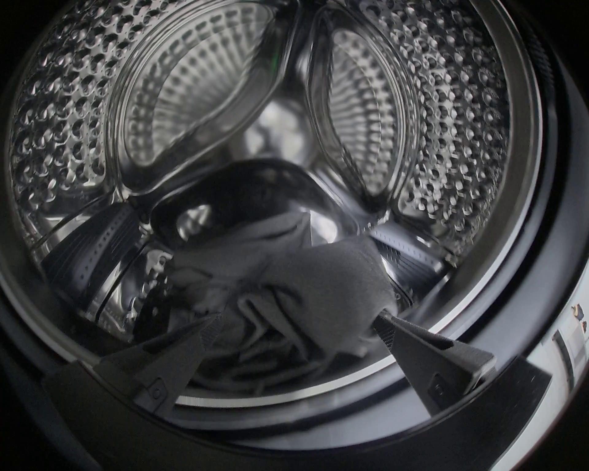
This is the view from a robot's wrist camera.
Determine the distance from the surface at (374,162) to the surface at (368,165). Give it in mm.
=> 19mm
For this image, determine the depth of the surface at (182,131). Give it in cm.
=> 15cm
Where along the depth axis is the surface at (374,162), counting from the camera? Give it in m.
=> 0.26m
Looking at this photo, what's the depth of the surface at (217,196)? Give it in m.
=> 0.21m
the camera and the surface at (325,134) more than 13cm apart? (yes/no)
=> yes
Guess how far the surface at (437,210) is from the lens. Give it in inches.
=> 8in
